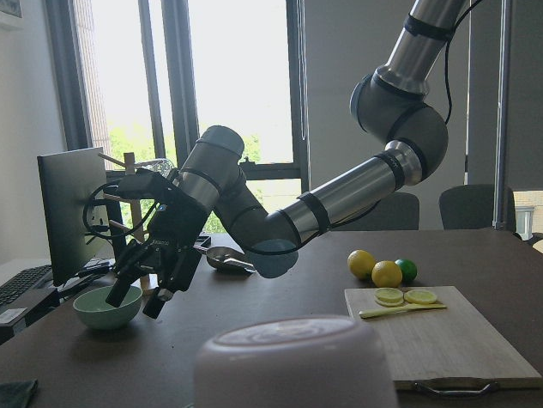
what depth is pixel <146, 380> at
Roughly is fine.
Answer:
approx. 25 in
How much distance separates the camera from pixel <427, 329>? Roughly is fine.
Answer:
approx. 28 in
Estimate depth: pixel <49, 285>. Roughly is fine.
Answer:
approx. 49 in
